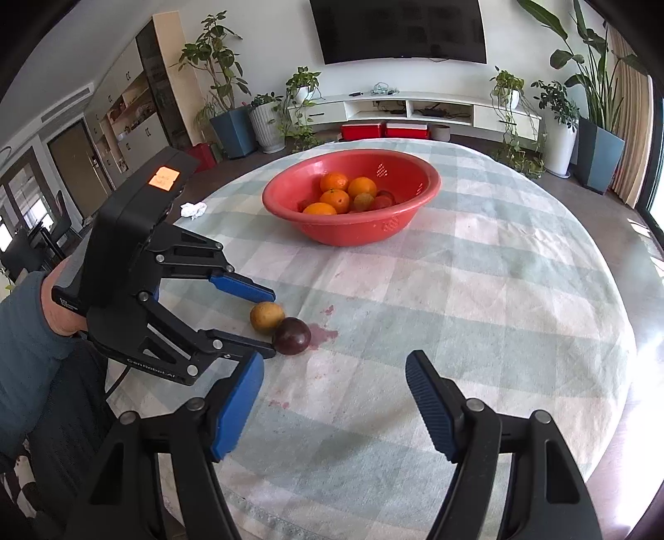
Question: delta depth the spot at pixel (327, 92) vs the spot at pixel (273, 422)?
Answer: 1.98m

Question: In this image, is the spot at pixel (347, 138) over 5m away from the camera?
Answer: No

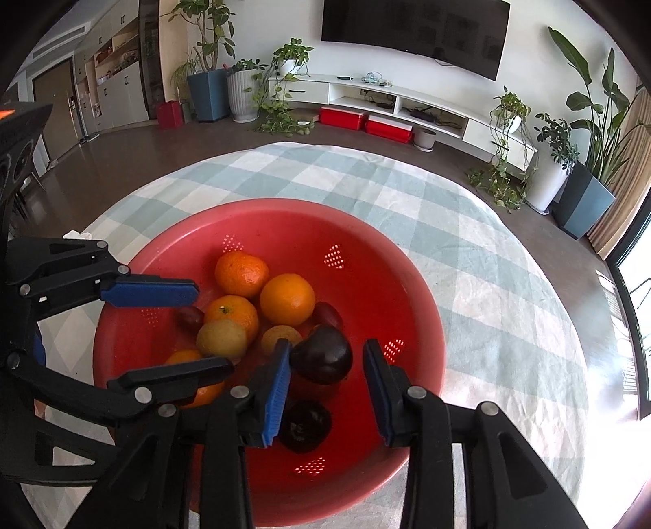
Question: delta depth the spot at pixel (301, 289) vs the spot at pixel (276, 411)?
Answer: 0.08m

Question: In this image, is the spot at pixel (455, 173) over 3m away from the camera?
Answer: No

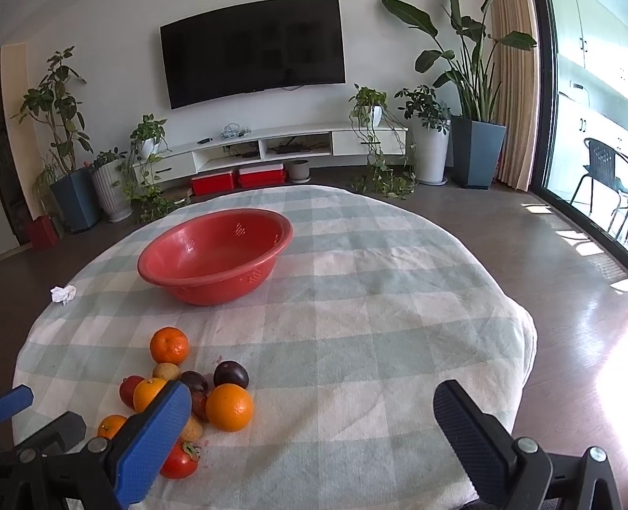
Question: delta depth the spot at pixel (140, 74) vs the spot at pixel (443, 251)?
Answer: 1.63m

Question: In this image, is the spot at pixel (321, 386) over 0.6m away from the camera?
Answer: No

